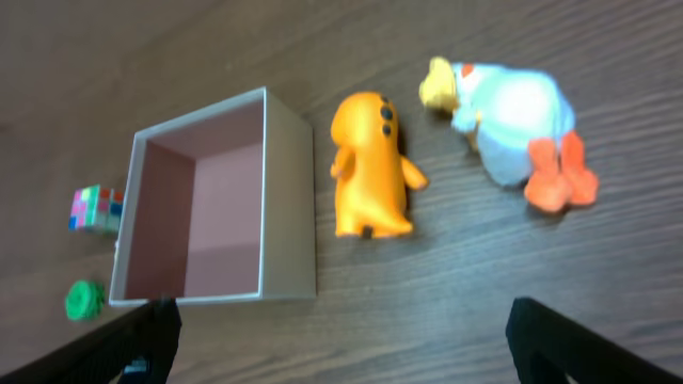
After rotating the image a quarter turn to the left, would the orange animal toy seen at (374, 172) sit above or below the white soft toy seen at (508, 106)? Below
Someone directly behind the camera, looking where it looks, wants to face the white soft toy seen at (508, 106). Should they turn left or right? Right
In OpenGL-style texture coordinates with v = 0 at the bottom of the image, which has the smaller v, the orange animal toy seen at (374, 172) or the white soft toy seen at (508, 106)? The orange animal toy
